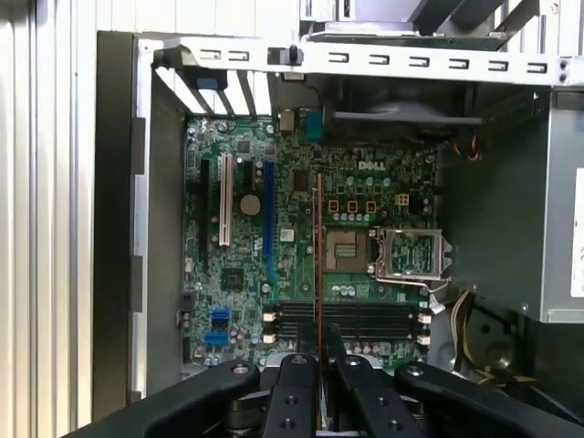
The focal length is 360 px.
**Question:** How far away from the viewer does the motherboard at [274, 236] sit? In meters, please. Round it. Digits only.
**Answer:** 0.36

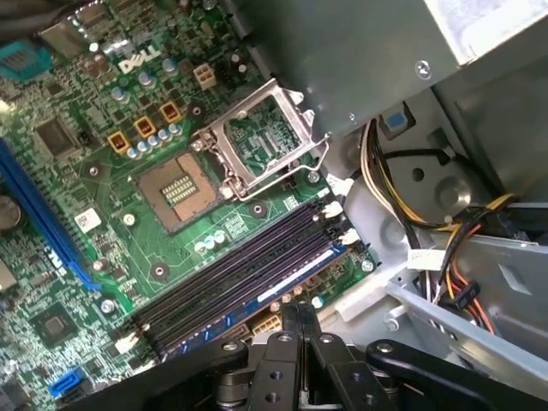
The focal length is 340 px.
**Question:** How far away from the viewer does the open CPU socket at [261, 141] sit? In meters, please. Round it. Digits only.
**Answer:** 0.22

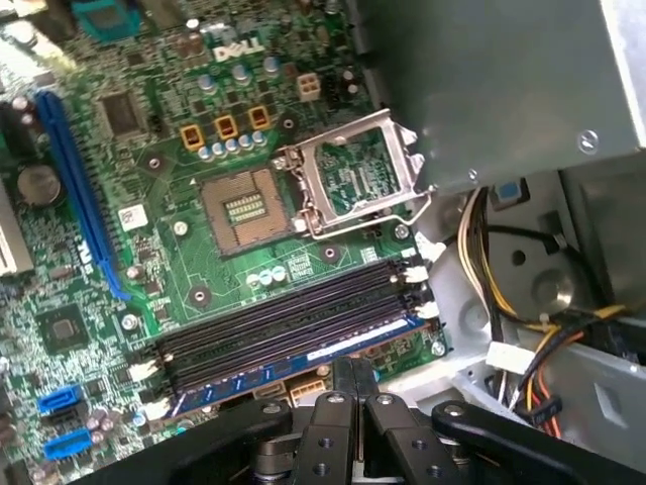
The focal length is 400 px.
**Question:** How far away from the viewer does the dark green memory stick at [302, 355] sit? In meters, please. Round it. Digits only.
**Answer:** 0.21

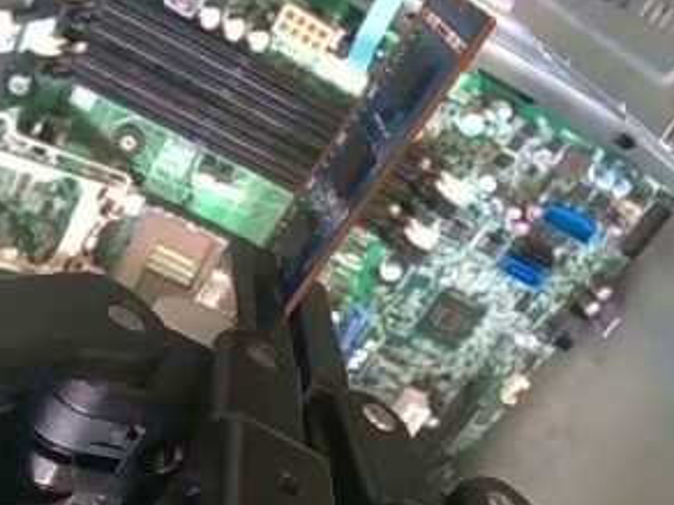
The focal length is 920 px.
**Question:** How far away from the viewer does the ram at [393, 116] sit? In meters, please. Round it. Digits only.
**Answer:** 0.14

